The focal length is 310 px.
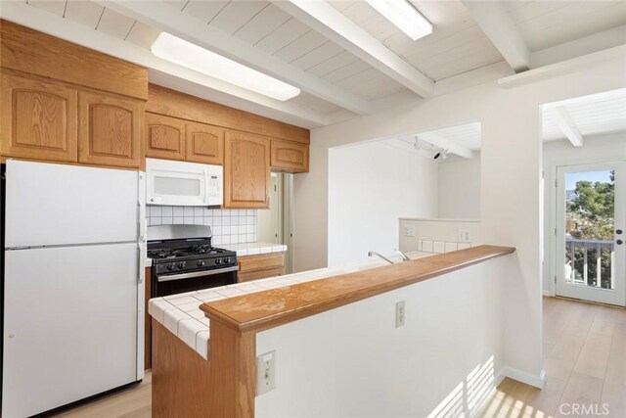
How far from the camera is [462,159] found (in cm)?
610

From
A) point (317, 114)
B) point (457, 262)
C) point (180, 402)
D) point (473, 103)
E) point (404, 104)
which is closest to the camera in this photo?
point (180, 402)

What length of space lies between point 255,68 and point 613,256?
16.8ft

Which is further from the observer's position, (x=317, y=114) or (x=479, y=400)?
(x=317, y=114)

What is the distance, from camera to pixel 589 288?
14.1ft

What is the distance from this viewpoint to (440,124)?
267 cm

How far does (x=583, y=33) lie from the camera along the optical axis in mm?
1946

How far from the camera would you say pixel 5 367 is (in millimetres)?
1718

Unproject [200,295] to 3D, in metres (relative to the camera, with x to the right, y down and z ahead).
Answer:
(-0.54, 0.41, 1.48)

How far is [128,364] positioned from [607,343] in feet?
13.5

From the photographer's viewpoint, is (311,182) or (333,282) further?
(311,182)

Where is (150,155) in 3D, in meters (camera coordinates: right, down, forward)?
(-1.38, -0.46, 2.62)

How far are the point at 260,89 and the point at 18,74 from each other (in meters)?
1.67

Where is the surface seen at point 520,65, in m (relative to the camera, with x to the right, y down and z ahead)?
(1.41, -0.98, 2.10)

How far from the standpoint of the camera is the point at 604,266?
13.9 ft

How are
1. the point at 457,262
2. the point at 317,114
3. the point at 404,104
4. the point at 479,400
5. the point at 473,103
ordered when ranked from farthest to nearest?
the point at 317,114, the point at 404,104, the point at 473,103, the point at 479,400, the point at 457,262

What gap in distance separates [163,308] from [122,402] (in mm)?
1329

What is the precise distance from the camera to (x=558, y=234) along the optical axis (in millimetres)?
4590

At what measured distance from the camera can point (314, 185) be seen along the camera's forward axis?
12.8ft

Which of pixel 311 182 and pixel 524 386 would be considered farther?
pixel 311 182

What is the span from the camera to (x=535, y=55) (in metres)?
2.16

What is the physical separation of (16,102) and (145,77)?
2.47 feet

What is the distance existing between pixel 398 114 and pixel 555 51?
1209mm
